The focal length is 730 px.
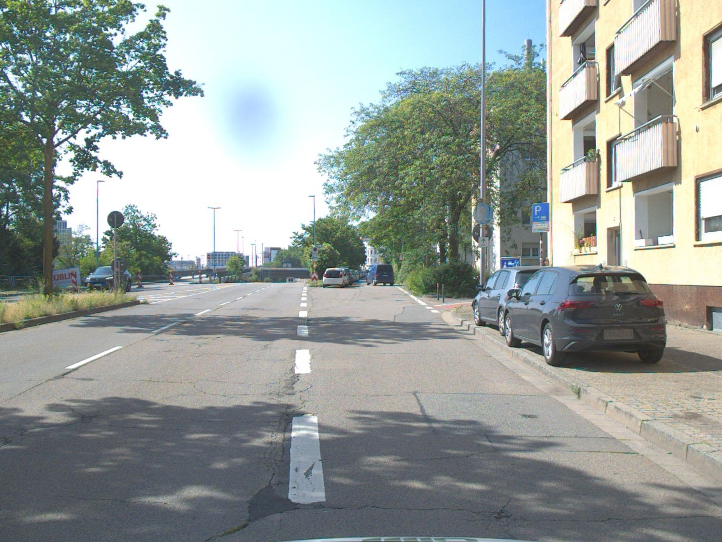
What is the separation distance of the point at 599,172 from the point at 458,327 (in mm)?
7356

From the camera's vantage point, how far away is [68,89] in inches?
839

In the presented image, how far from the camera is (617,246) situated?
21.4m

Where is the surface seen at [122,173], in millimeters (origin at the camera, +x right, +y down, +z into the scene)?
(-7616, -2963, 23486)

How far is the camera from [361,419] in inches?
293

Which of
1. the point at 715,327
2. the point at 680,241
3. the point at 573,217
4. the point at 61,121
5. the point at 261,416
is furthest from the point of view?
the point at 573,217

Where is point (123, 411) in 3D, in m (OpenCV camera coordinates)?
(-2.52, 1.42, 7.83)

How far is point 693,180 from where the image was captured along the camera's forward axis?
15890 millimetres

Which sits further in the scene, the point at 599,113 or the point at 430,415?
the point at 599,113

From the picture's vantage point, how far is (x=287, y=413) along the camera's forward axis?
306 inches

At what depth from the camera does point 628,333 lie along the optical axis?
34.4ft

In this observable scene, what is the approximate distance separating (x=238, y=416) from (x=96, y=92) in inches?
577

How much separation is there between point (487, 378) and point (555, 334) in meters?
1.44

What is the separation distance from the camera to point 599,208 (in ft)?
73.3

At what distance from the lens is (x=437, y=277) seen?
3933 cm

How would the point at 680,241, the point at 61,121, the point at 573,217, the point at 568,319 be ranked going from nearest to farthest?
the point at 568,319 → the point at 680,241 → the point at 61,121 → the point at 573,217

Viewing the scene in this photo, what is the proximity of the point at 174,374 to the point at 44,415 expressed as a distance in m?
2.92

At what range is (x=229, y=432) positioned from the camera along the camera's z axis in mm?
6882

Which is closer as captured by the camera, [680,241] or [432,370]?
[432,370]

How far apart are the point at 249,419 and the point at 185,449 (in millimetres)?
1199

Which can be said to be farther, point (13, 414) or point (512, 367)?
point (512, 367)

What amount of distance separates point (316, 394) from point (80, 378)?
351 cm

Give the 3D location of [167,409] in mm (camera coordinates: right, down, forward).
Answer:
(-2096, 1432, 7958)
